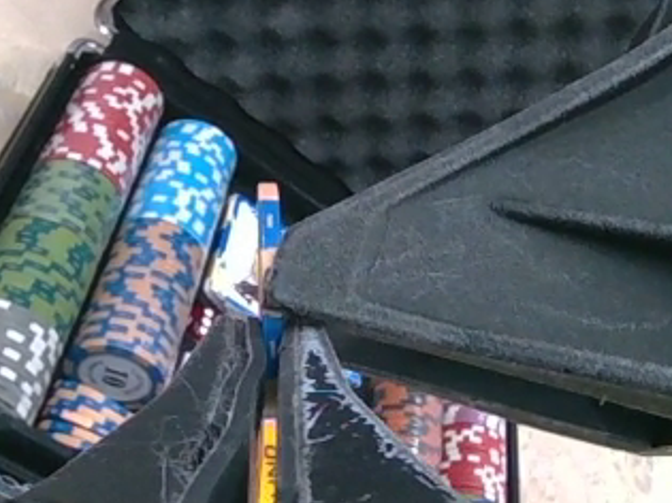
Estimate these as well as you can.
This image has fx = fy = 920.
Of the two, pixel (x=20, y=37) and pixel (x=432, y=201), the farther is pixel (x=20, y=37).
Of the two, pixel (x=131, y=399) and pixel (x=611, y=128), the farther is pixel (x=131, y=399).
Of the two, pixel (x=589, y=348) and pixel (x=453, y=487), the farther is pixel (x=453, y=487).
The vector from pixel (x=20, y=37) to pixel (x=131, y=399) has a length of 20.6 centimetres.
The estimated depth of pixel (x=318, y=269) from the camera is 13.4 centimetres.
